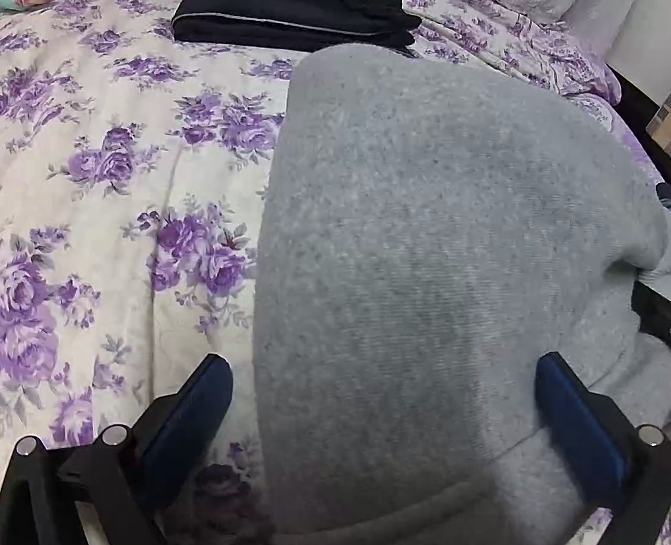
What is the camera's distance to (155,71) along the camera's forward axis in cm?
20.4

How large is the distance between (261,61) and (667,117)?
76.7 centimetres

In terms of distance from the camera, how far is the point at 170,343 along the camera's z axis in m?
0.111

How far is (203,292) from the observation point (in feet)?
0.418

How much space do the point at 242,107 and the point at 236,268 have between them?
122 millimetres

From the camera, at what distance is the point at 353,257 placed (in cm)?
10.7

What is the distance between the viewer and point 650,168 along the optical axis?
0.491m

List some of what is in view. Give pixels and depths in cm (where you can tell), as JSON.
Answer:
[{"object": "grey pants", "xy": [443, 253]}, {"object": "folded black garment", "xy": [288, 13], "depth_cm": 29.6}]

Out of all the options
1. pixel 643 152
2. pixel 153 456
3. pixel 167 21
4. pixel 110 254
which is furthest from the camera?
pixel 643 152

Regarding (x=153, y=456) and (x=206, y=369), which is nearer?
(x=153, y=456)

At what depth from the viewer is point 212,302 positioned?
4.97 inches

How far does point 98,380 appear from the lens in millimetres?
93

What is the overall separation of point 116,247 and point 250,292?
0.057 metres

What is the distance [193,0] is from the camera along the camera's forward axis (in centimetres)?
25.6

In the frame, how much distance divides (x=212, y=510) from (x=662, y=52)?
46.71 inches

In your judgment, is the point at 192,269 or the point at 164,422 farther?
the point at 192,269

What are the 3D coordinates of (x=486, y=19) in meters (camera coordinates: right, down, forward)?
(0.284, -0.505, 0.551)

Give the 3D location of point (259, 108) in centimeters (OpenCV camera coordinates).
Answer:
(-5.0, -10.1, 21.0)
